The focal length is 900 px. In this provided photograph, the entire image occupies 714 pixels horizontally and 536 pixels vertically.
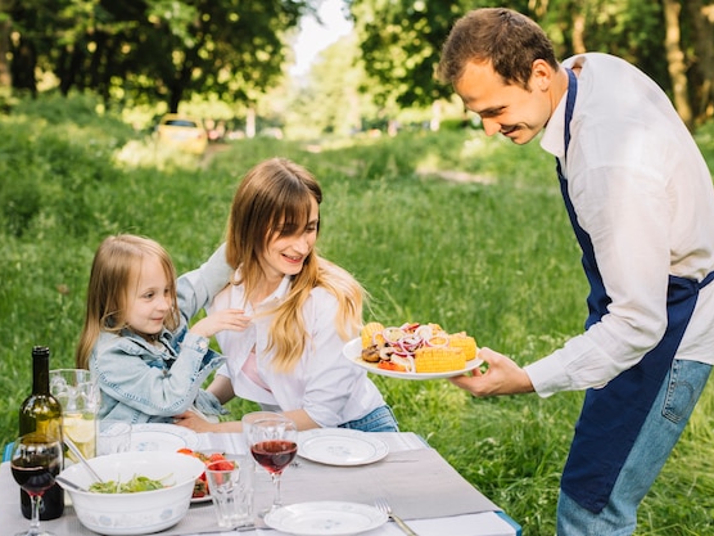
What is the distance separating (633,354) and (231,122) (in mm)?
53660

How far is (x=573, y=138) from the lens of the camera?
2.40 meters

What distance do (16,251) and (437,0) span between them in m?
21.1

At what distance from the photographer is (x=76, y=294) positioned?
255 inches

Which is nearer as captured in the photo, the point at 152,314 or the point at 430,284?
the point at 152,314

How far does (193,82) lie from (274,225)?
31.4 metres

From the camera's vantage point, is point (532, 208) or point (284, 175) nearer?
point (284, 175)

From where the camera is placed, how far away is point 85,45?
26.2 meters

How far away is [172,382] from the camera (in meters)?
2.87

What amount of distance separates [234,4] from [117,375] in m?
27.9

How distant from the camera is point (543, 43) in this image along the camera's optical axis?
2427mm

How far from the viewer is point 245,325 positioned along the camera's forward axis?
302 cm

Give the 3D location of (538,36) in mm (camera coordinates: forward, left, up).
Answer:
(2423, -486, 619)

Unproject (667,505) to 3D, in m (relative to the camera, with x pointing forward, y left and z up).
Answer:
(4.10, -1.40, -1.08)

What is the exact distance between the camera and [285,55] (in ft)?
113

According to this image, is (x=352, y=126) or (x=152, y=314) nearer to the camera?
(x=152, y=314)

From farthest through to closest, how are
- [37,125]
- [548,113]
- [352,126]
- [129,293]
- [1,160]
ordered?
[352,126]
[37,125]
[1,160]
[129,293]
[548,113]

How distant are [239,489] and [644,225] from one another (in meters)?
1.17

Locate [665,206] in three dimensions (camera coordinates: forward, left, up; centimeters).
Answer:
(230, -78, 16)

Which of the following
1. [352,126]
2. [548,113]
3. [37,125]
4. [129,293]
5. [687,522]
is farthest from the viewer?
[352,126]

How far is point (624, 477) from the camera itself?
8.54 ft

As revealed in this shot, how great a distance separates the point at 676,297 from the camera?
2.48 metres

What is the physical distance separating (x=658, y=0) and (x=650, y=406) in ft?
83.8
